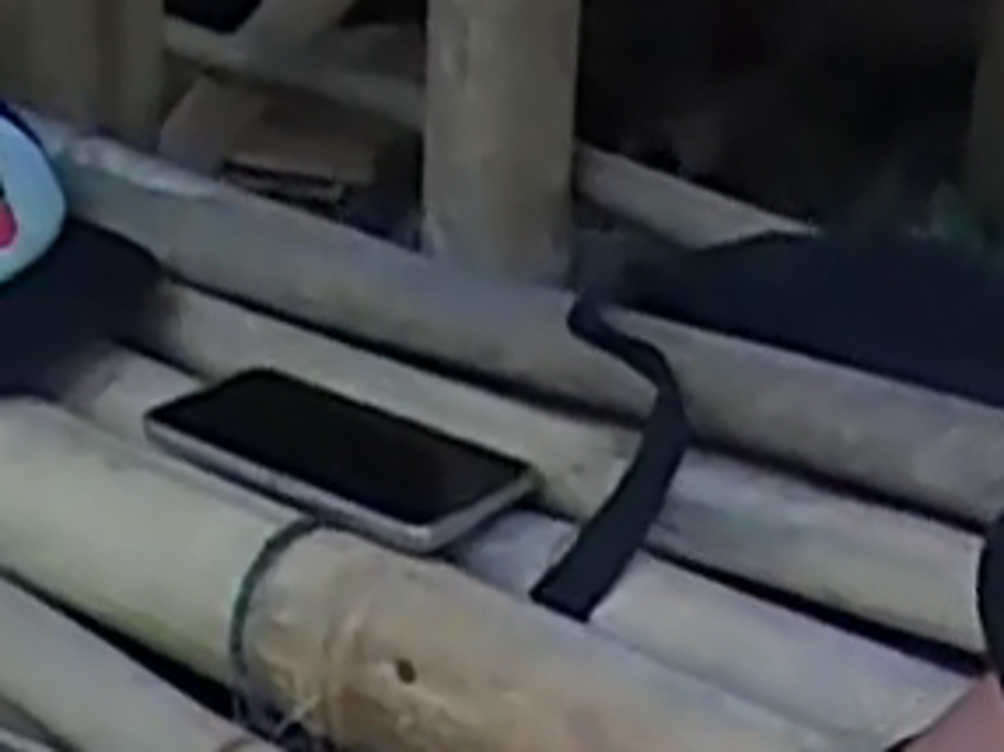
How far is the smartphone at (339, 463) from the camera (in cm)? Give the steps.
Edge pixels: (171, 400), (493, 518)
Actual size across the line of sight ≈ 14.4 cm
Size in pixels = √((493 - 171)² + (518 - 400)²) = 343 px
Focal length ≈ 2140 px
Depth = focal length × actual size / size in pixels = 2140 × 14.4 / 343 = 89.8 cm
